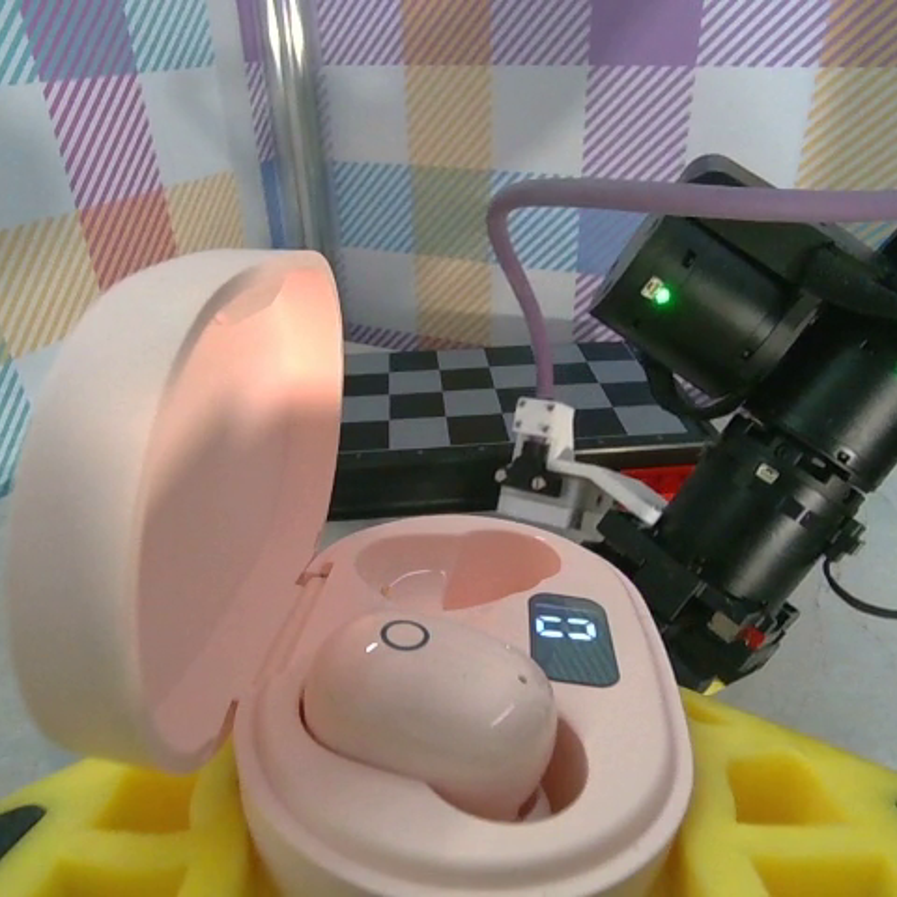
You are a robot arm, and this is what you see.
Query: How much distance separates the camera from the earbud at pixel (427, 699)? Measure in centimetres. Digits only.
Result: 5.8
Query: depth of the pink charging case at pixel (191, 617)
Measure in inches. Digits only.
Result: 2.9
